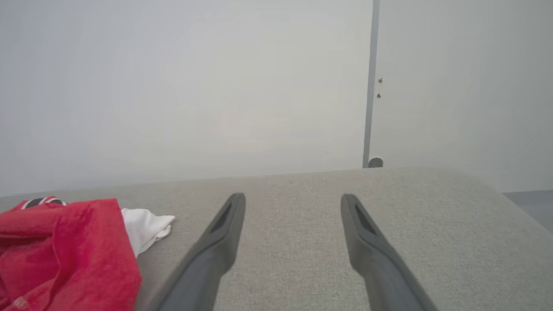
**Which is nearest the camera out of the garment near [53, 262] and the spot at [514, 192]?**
When the garment near [53, 262] and the spot at [514, 192] are compared by distance to the camera, the closer is the garment near [53, 262].

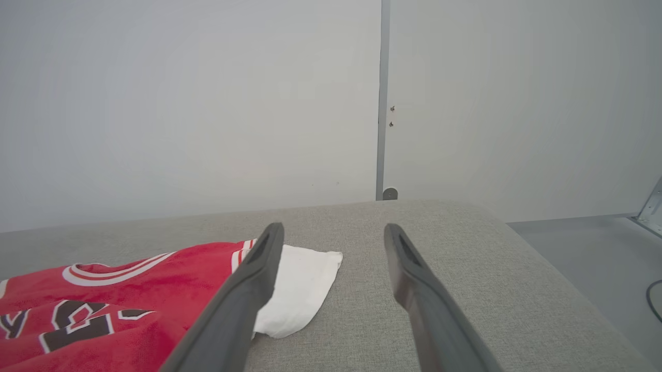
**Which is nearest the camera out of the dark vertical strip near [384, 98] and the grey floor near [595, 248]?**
When the dark vertical strip near [384, 98] and the grey floor near [595, 248] are compared by distance to the camera, the closer is the dark vertical strip.

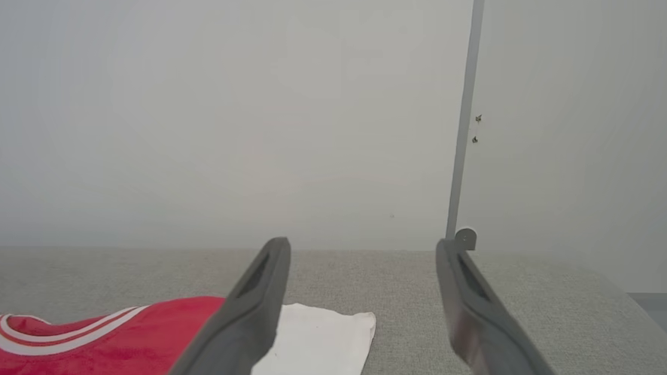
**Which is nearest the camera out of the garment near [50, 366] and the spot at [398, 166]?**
When the garment near [50, 366] and the spot at [398, 166] are compared by distance to the camera, the closer is the garment near [50, 366].

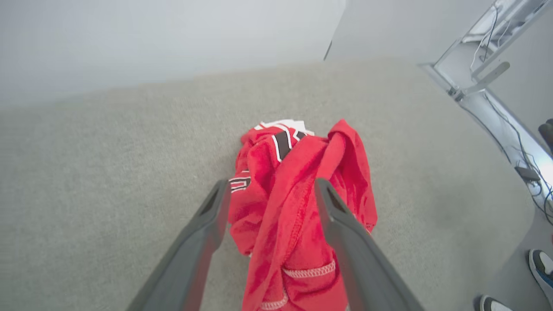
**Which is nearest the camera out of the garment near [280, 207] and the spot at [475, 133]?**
When the garment near [280, 207] and the spot at [475, 133] are compared by distance to the camera, the closer is the garment near [280, 207].

